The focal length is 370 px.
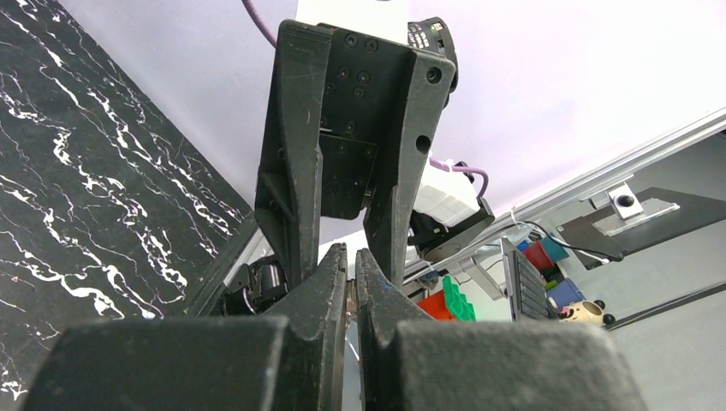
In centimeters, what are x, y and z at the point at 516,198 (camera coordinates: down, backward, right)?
(-2.2, -76.1, 33.1)

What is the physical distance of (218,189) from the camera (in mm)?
754

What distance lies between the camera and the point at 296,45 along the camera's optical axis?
0.16 meters

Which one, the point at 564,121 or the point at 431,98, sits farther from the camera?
the point at 564,121

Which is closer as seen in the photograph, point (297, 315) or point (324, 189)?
point (297, 315)

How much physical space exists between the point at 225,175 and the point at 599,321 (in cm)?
251.6

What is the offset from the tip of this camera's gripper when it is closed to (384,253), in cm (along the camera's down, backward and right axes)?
(0.2, -1.6, 1.5)

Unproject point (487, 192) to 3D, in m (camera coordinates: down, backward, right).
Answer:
(-0.035, -0.764, 0.271)

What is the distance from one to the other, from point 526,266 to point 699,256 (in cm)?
288.9

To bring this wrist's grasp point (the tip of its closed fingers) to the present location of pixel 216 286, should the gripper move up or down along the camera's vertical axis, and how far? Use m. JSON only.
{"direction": "down", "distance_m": 0.113}

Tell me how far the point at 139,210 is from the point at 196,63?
0.31 meters

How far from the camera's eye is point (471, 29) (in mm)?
620

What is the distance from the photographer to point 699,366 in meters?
2.23

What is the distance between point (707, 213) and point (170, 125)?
940 millimetres

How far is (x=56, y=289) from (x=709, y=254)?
370.9cm

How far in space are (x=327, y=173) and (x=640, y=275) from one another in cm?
351.2

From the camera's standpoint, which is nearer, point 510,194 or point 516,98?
point 516,98

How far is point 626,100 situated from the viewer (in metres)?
0.64

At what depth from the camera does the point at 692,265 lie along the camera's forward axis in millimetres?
2700

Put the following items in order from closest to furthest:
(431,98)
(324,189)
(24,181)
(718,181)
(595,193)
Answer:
(431,98)
(324,189)
(24,181)
(595,193)
(718,181)

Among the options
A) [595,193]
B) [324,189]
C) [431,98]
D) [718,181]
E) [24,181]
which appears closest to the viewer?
[431,98]

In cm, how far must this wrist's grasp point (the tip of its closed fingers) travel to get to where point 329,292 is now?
5.6

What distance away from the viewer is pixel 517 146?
2.330 ft

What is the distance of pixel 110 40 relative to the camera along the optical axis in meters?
0.69

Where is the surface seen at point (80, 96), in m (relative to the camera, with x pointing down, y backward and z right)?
(-0.182, -0.590, -0.446)

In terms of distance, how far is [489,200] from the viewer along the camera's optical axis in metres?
0.77

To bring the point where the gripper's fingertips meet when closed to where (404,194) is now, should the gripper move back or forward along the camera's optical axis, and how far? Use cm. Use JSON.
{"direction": "forward", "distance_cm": 2.0}
